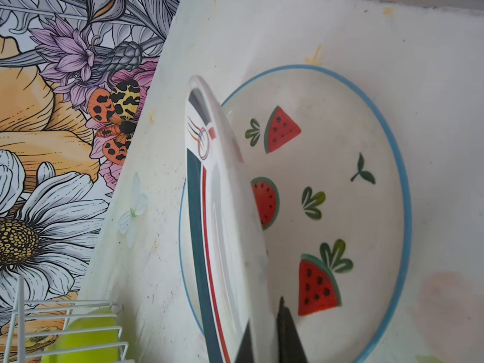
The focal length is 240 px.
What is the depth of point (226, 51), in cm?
26.8
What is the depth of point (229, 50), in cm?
26.4
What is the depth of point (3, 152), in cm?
36.3
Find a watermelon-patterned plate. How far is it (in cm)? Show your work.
Location: (318, 147)
Edges: (295, 65), (366, 355)
Apparent span = sqrt((366 - 295)^2 + (355 - 65)^2) = 299 px
Actual span ≈ 18.7 cm
Depth = focal length * actual span / apparent span = 240 * 18.7 / 299 = 15.0 cm
